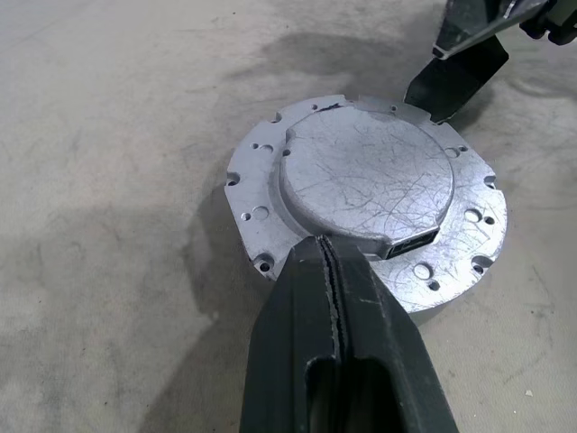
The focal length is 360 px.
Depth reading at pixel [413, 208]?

11.1 cm

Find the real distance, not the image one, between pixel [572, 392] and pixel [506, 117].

14.1 cm

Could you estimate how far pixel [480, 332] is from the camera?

12.9 cm

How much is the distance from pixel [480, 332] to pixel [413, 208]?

5.8 cm

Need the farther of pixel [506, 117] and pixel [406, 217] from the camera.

Pixel [506, 117]

